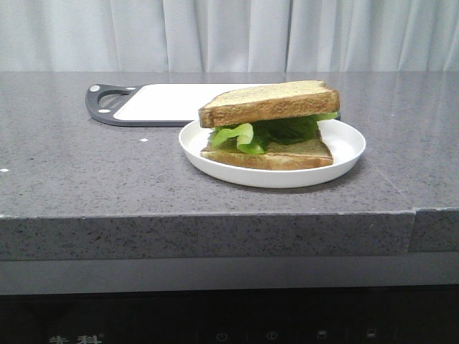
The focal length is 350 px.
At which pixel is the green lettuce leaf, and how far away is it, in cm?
(305, 130), 34.0 cm
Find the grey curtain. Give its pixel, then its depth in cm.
(36, 36), 81.6 cm
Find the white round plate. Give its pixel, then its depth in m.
(344, 140), 0.376 m
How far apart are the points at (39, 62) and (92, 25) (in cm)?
15.6
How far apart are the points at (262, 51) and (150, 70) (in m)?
0.27
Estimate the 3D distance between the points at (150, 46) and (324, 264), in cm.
68.5
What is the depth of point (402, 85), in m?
0.86
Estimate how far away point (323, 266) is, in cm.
30.8
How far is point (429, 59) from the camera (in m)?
0.88
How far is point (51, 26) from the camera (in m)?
0.83
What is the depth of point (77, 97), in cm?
87.8
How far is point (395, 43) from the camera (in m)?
0.86
